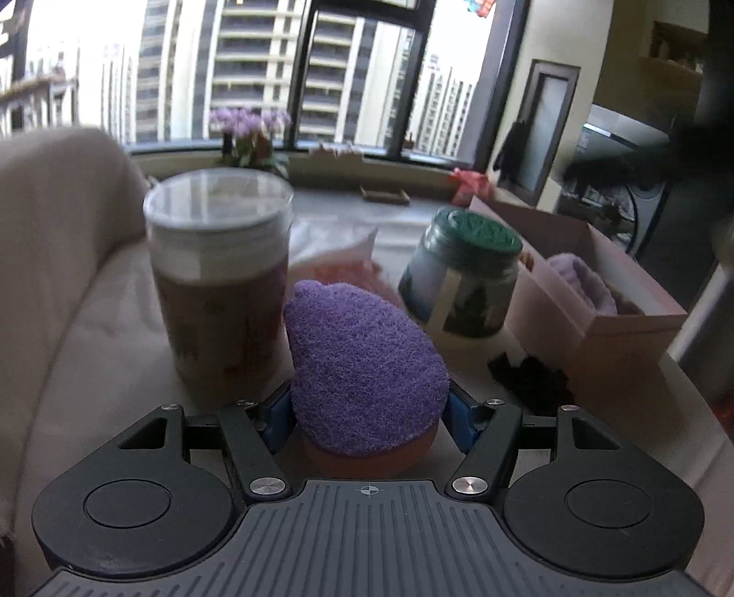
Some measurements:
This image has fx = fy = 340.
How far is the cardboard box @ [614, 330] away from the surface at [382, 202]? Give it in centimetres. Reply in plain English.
roughly 196 cm
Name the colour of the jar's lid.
The jar's lid is green.
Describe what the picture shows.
A black gripper is at a fuzzy purple object on a pale surface, with a clear-lidded container, a jar and an open box behind it and tall buildings outside the window.
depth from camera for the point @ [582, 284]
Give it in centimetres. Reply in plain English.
It's about 29 cm away.
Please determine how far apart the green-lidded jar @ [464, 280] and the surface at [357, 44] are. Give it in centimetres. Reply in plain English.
I'd say 226 cm.
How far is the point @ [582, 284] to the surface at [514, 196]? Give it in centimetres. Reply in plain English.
217 cm
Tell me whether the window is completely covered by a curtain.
No, it isn't.
